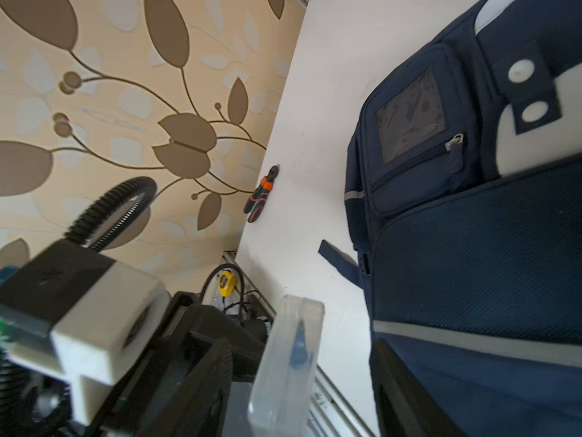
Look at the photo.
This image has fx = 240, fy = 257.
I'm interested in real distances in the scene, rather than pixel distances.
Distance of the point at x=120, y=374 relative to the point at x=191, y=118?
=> 62 centimeters
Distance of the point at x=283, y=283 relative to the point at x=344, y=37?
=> 48 centimeters
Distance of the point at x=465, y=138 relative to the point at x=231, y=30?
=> 62 centimeters
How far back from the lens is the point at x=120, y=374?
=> 11 centimeters
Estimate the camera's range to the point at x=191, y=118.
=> 62 centimeters
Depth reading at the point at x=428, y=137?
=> 24 centimeters
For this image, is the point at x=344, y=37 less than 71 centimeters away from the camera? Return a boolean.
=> True
